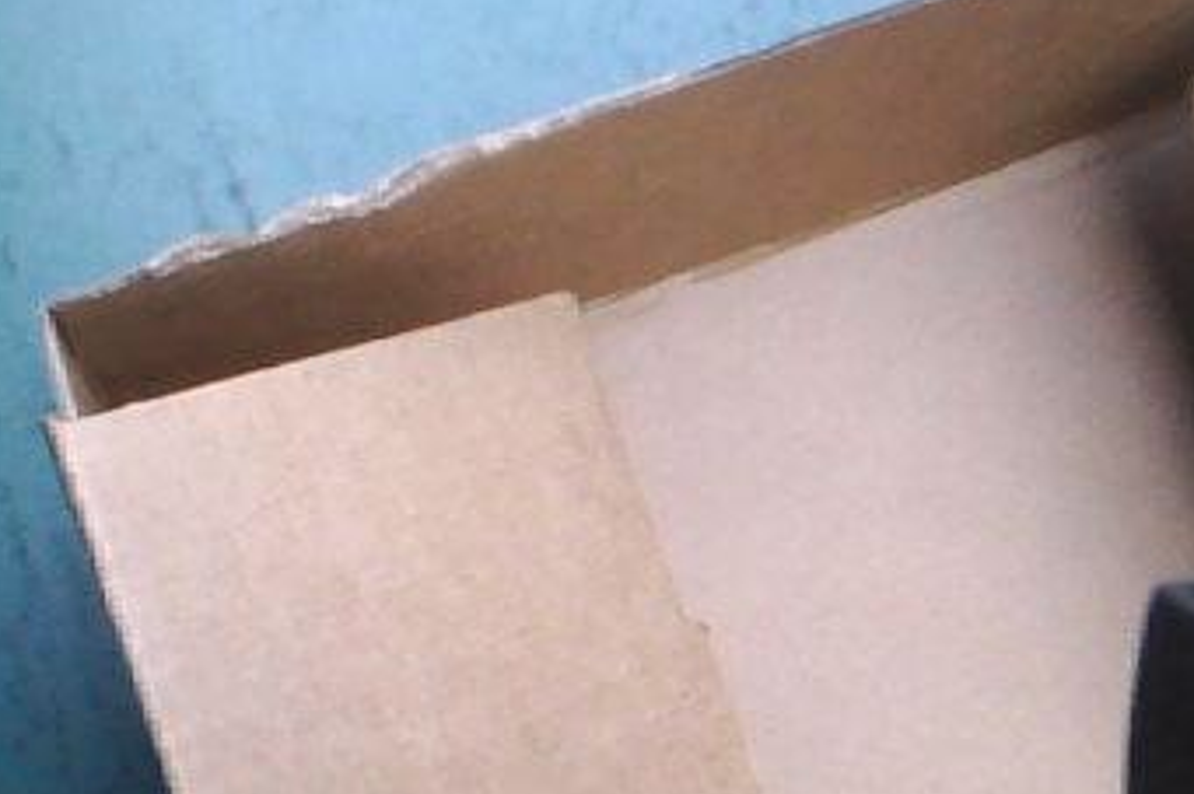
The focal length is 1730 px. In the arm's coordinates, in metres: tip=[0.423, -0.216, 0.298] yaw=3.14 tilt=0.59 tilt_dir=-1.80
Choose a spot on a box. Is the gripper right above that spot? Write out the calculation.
Box: pixel (407, 687)
Going straight down, the gripper lands at: (350, 703)
Gap right in the image ~ 0.008 m
Gap up in the image ~ 0.002 m
Image right, in the arm's axes = (cos(yaw), sin(yaw)) = (cos(3.14), sin(3.14)) = (-1.000, 0.002)
Image up, in the arm's axes = (-sin(yaw), cos(yaw)) = (-0.002, -1.000)
Move = gap right * image right + gap up * image up = 0.008 * (-1.000, 0.002) + 0.002 * (-0.002, -1.000) = (-0.008, -0.002) m
Target = tip + move = (0.423, -0.216) + (-0.008, -0.002) = (0.415, -0.218) m
Length of the move = sqrt((-0.008)**2 + (-0.002)**2) = 0.008 m
Lined up (within 0.02 m)? 0.008 < 0.02, so yes
